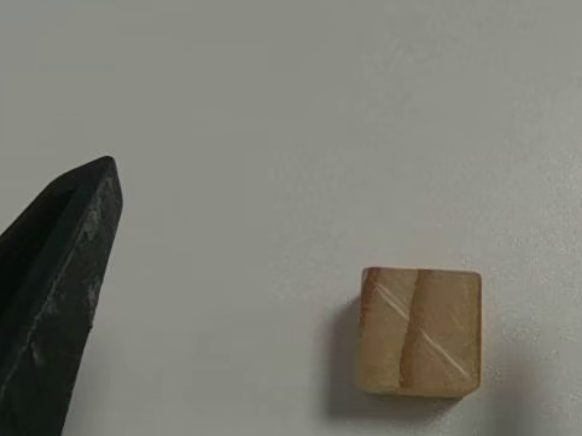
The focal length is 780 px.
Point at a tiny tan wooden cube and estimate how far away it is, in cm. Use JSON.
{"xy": [419, 310], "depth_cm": 16.0}
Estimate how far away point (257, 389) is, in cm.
18.2
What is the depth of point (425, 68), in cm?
20.5
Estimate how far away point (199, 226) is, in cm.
19.5
